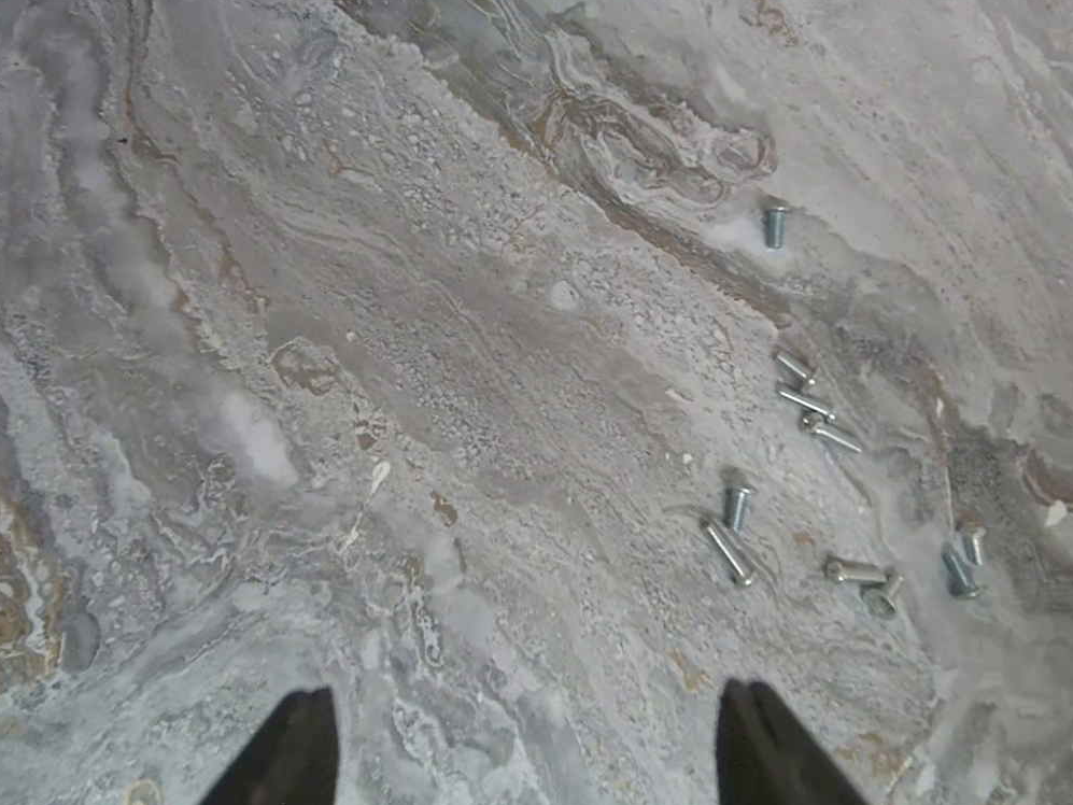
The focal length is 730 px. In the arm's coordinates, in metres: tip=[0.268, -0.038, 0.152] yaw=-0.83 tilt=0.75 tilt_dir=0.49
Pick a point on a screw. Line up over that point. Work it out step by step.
Screw: pixel (734, 558)
Spot straight below the gripper: (423, 587)
Offset right in the picture ~ 0.107 m
Offset up in the picture ~ 0.007 m
Picture right, in the arm's axes = (cos(yaw), sin(yaw)) = (cos(-0.83), sin(-0.83)) = (0.675, -0.738)
Picture up, in the arm's axes = (-sin(yaw), cos(yaw)) = (0.738, 0.675)
Move = offset right * picture right + offset up * picture up = 0.107 * (0.675, -0.738) + 0.007 * (0.738, 0.675) = (0.077, -0.074) m
New position = tip + move = (0.268, -0.038) + (0.077, -0.074) = (0.345, -0.112) m
Length of the move = sqrt(0.077**2 + (-0.074)**2) = 0.107 m
Lined up already (within 0.02 m)? 0.107 >= 0.02, so no
